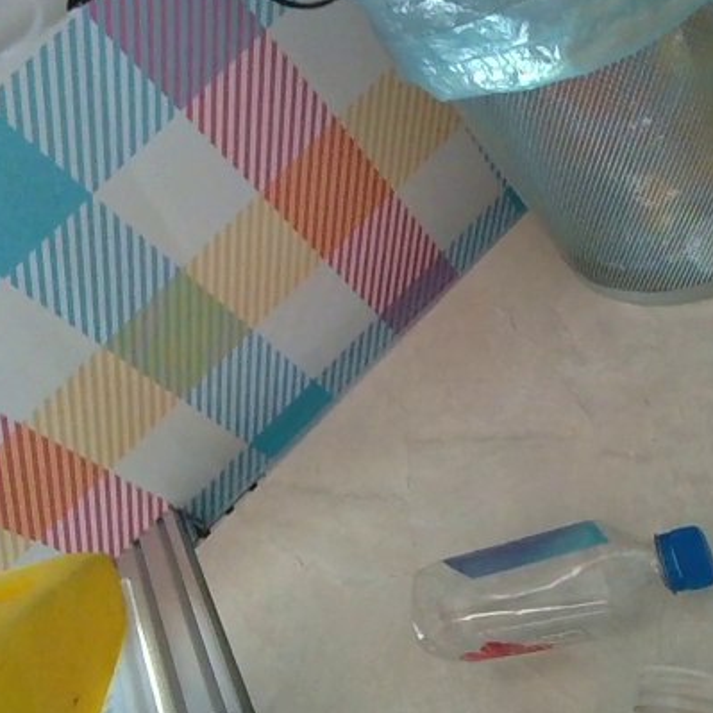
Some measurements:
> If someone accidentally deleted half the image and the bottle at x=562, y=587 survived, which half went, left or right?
left
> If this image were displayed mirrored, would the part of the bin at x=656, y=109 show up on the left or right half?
left
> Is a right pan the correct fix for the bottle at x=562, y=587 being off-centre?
yes
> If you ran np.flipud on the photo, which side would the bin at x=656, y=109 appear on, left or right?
right
